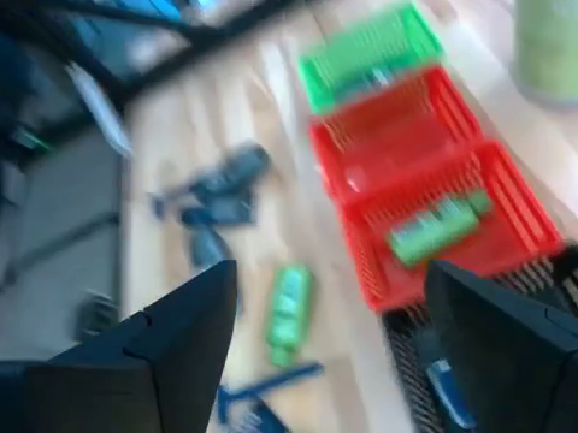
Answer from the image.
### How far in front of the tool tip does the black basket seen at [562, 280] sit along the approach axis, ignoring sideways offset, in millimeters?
170

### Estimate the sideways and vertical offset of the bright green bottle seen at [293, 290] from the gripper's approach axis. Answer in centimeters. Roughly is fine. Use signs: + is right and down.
(-2, 15)

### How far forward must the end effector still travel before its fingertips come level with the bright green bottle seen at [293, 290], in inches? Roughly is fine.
10

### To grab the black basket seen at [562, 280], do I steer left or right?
right

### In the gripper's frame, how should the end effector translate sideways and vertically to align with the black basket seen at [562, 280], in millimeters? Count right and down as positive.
(192, 99)

